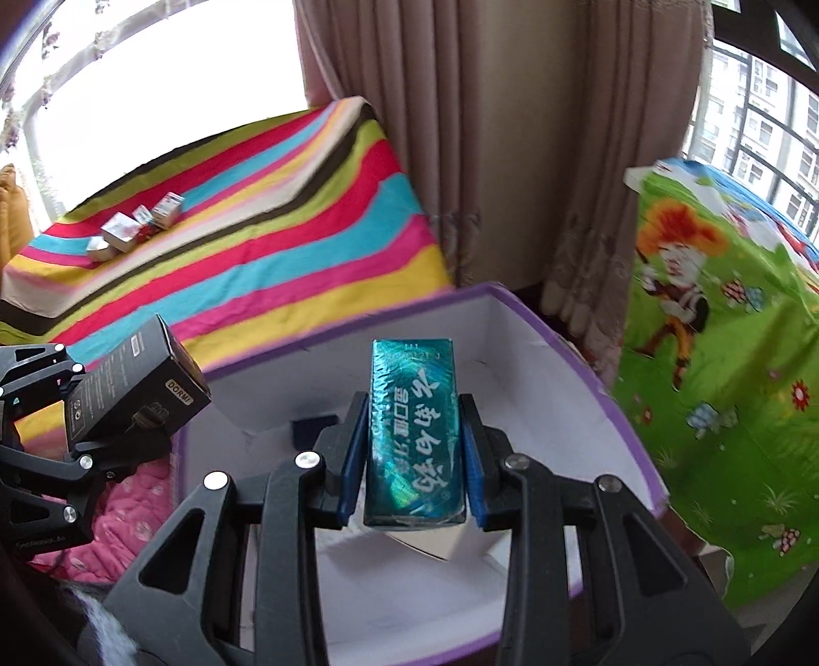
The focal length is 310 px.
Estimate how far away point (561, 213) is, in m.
0.848
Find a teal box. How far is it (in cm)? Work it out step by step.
Location: (414, 431)
Endpoints: (369, 433), (459, 435)
Span in pixels = √((459 - 369)² + (435 - 433)²) = 90 px
True span ≈ 2.9 cm
Distance = focal length × true span / span in pixels = 310 × 2.9 / 90 = 10.0 cm
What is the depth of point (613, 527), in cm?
4.8
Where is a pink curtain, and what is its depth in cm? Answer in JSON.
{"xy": [452, 128], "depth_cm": 55.2}
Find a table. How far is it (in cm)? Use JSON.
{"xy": [246, 225], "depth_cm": 41.2}
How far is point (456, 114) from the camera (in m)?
0.528
